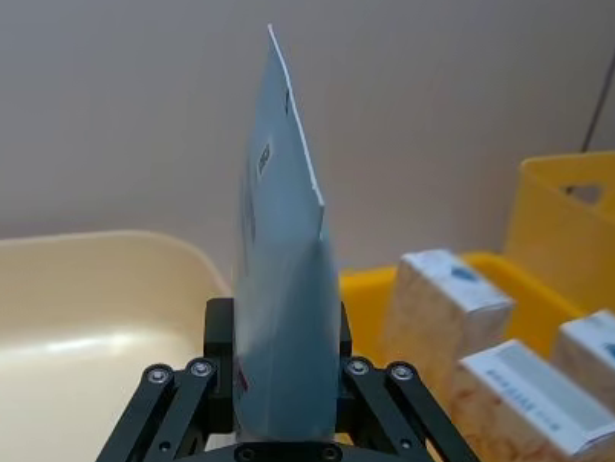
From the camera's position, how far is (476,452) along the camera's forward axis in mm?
291

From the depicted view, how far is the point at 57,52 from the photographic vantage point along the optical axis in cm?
32.9

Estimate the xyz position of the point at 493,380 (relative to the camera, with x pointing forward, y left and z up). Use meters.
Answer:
(0.279, -0.082, -0.066)

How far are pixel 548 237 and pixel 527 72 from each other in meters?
0.15

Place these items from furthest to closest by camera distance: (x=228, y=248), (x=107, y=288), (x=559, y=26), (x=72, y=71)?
(x=559, y=26), (x=228, y=248), (x=107, y=288), (x=72, y=71)

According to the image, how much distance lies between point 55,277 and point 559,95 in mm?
455

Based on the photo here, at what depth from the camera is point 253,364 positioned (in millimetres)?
142

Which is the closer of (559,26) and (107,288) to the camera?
(107,288)

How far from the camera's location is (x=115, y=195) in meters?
0.39

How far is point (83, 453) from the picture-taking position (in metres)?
0.33

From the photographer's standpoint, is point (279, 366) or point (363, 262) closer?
point (279, 366)

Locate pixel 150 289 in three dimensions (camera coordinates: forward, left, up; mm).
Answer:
(405, 107, -40)

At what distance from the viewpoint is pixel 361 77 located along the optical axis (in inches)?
17.34

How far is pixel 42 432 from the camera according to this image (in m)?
0.34

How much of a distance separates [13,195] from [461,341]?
27.6 centimetres

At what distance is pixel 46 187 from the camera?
14.34 inches

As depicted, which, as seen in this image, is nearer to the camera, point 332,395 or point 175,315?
point 332,395

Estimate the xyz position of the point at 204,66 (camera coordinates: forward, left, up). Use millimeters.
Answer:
(376, 66, 105)

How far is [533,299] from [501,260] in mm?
38

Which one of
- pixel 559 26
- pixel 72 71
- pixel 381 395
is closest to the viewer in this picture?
pixel 381 395

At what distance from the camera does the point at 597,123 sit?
0.60 meters

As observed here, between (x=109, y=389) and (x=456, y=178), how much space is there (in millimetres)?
341

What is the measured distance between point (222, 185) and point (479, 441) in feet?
0.77
